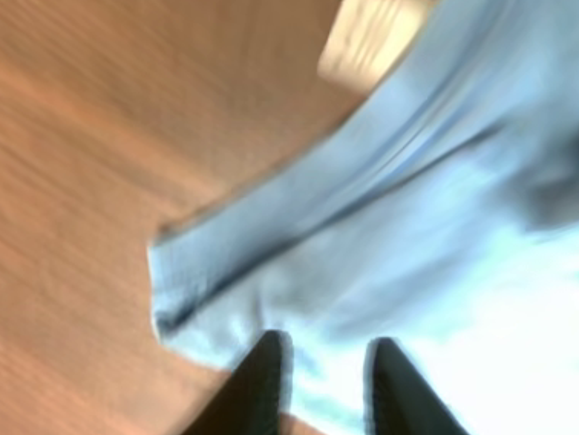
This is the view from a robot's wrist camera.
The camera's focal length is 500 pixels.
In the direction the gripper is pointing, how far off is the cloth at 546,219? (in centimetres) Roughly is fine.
6
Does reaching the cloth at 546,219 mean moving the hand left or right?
right
